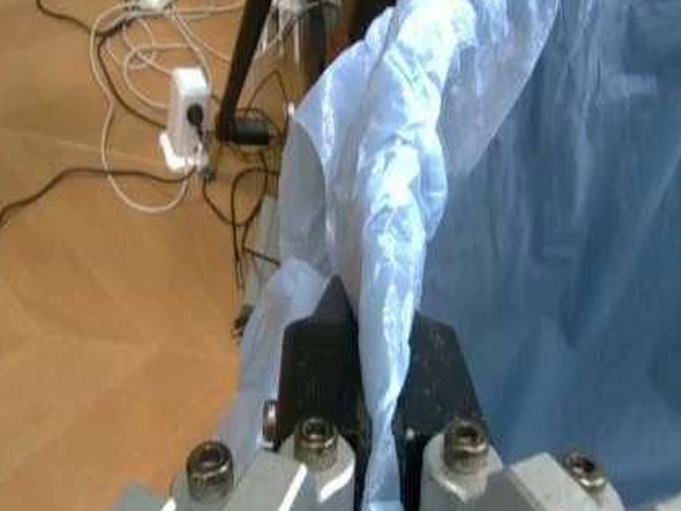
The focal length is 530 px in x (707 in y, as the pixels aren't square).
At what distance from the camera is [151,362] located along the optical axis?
3.045 ft

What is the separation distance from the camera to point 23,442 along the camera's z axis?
0.780m

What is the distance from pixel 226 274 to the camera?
1094 millimetres

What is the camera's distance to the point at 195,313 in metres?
1.016

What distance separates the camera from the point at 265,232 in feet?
3.710

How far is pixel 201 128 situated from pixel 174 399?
1.561 ft

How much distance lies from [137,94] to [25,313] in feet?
1.795

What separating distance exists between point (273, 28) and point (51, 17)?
601 millimetres

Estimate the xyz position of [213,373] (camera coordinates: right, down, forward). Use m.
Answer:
(-0.236, 0.166, 0.959)

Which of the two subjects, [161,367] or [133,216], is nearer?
[161,367]

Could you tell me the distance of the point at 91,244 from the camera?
39.98 inches

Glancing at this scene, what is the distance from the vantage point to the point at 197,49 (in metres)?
1.472

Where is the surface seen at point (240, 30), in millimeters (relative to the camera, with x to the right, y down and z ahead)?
(-189, -318, 1012)

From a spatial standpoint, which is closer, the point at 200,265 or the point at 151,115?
the point at 200,265

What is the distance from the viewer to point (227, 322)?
1033mm

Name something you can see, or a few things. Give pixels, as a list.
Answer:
- blue bag (565, 158)

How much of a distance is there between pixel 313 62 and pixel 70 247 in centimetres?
75.3

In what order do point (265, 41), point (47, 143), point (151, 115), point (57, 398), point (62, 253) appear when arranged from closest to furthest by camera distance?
point (57, 398) → point (62, 253) → point (47, 143) → point (151, 115) → point (265, 41)
